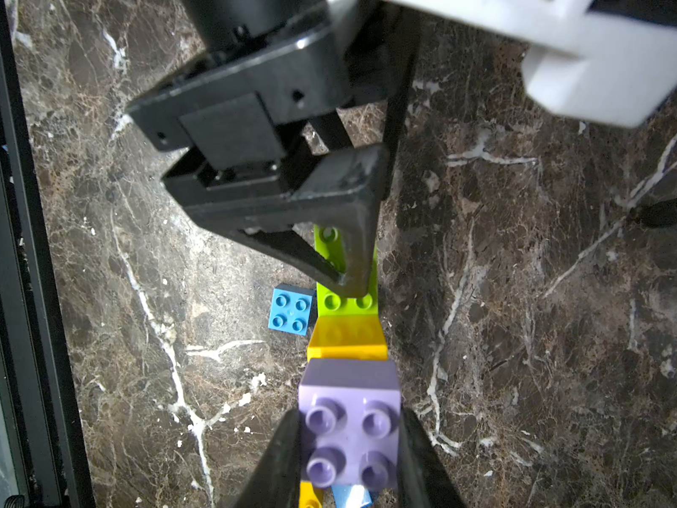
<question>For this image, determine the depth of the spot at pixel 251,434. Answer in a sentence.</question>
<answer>The spot at pixel 251,434 lies at roughly 0.264m from the camera.</answer>
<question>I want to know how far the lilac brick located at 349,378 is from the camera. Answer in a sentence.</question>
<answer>The lilac brick located at 349,378 appears at a camera distance of 0.091m.</answer>
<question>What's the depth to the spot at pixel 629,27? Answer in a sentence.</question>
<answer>The z-distance from the camera to the spot at pixel 629,27 is 0.060m.</answer>
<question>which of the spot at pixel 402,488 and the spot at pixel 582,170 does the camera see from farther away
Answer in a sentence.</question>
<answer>Of the spot at pixel 402,488 and the spot at pixel 582,170, the camera is farther from the spot at pixel 582,170.</answer>
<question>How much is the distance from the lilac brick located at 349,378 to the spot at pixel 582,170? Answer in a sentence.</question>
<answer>Between the lilac brick located at 349,378 and the spot at pixel 582,170, the distance is 0.257m.</answer>
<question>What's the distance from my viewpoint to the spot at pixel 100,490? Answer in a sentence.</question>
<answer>The photo places the spot at pixel 100,490 at a depth of 0.278m.</answer>
